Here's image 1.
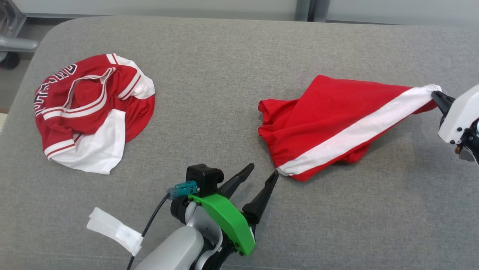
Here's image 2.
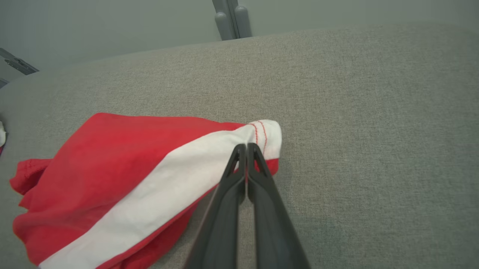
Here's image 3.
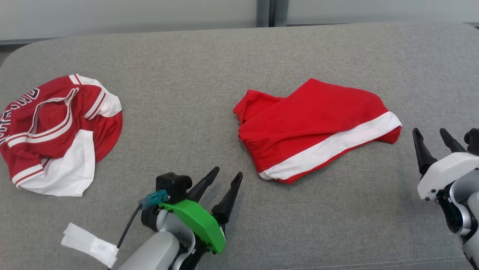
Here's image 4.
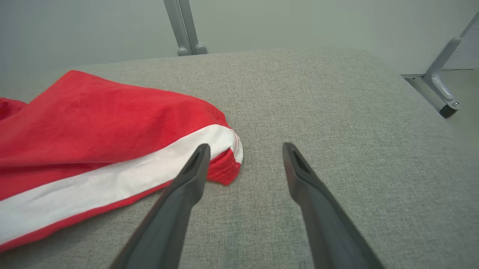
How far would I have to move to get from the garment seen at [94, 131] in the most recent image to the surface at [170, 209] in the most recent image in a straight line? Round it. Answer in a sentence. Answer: From the garment seen at [94, 131] in the most recent image to the surface at [170, 209] in the most recent image it is 0.13 m.
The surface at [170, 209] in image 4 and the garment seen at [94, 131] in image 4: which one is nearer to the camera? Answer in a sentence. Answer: Checking the surface at [170, 209] in image 4 against the garment seen at [94, 131] in image 4, the one with less depth is the surface at [170, 209] in image 4.
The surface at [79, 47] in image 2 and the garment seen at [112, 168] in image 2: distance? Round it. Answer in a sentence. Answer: The 3D distance between the surface at [79, 47] in image 2 and the garment seen at [112, 168] in image 2 comes to 0.84 m.
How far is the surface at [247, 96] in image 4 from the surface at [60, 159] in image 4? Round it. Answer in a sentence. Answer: The distance separating the surface at [247, 96] in image 4 and the surface at [60, 159] in image 4 is roughly 0.20 m.
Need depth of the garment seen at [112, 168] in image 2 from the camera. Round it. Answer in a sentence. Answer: The z-distance from the camera to the garment seen at [112, 168] in image 2 is 0.13 m.
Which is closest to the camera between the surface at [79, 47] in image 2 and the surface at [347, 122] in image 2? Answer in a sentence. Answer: Of the surface at [79, 47] in image 2 and the surface at [347, 122] in image 2, nearest the camera position is the surface at [347, 122] in image 2.
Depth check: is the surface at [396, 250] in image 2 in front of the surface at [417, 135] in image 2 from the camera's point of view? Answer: Yes.
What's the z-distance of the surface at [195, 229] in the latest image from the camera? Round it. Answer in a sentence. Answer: In camera coordinates, the surface at [195, 229] in the latest image has a depth of 0.15 m.
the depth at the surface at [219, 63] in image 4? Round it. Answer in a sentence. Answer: The surface at [219, 63] in image 4 has a depth from the camera of 0.32 m.
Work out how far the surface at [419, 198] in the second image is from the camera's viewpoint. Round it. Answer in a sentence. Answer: From the look of it, the surface at [419, 198] in the second image is 0.16 m from the camera.
